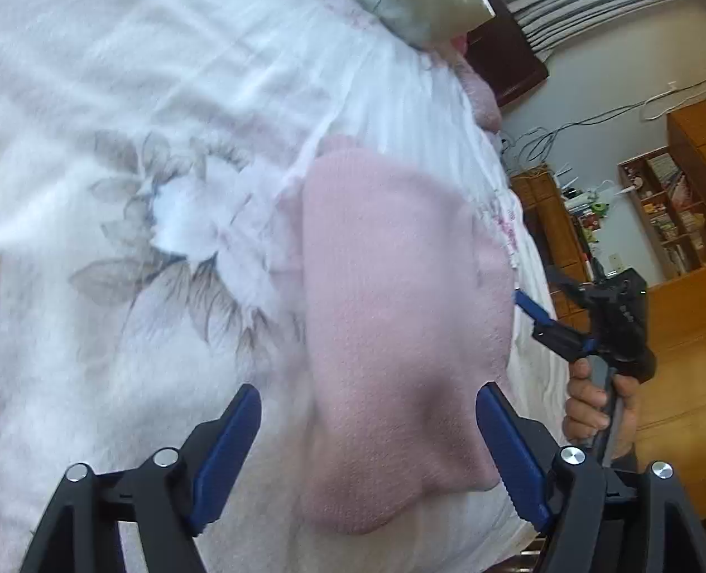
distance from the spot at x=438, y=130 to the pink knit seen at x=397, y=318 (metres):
0.442
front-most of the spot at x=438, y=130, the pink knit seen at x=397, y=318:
pink knit seen at x=397, y=318
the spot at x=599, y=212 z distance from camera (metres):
2.257
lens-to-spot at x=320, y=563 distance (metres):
0.141
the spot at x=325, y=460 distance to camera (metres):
0.150
